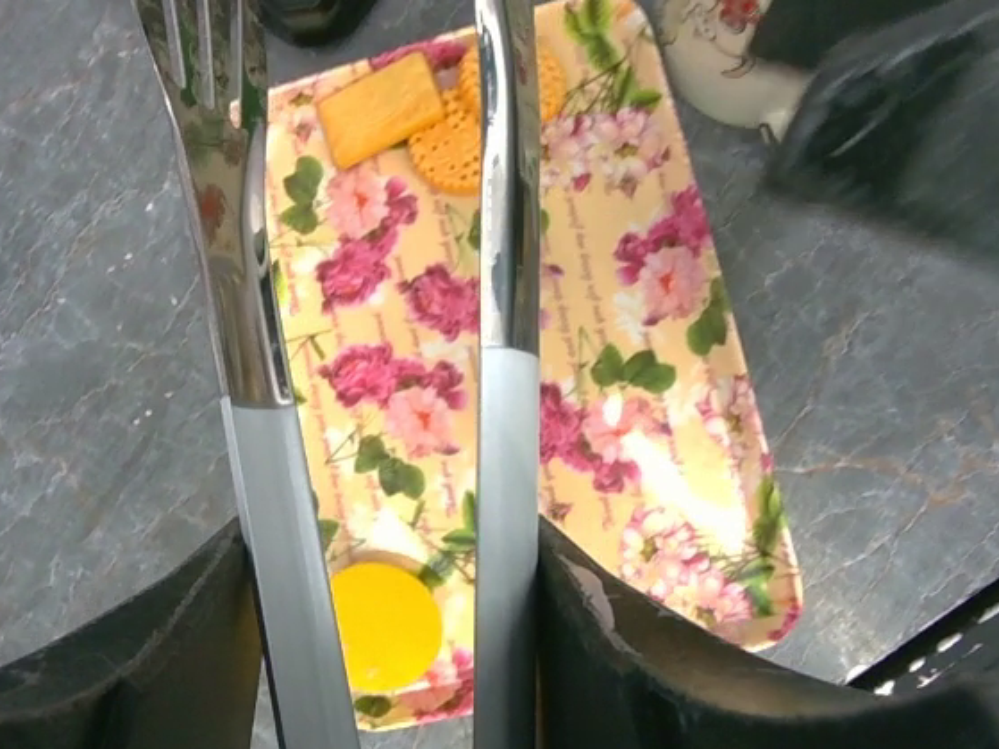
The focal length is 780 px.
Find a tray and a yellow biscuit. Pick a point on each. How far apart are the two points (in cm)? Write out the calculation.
Tray: pixel (658, 487), depth: about 34.4 cm
Yellow biscuit: pixel (390, 106), depth: about 34.2 cm
Difference across the image: about 20.7 cm
Depth difference = 34.4 - 34.2 = 0.2 cm
Straight-line distance = sqrt(difference across the image^2 + depth difference^2) = sqrt(20.7^2 + 0.2^2) = 20.7 cm
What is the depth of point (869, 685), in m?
0.336
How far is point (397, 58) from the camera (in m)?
0.346
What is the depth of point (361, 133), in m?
0.347
